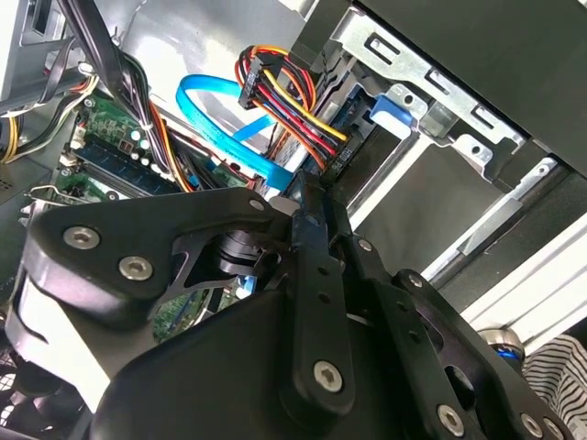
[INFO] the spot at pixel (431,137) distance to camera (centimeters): 14.9
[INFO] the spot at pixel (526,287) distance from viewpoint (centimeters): 38.2
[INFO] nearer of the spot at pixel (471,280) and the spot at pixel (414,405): spot at pixel (414,405)
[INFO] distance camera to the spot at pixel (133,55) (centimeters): 28.6
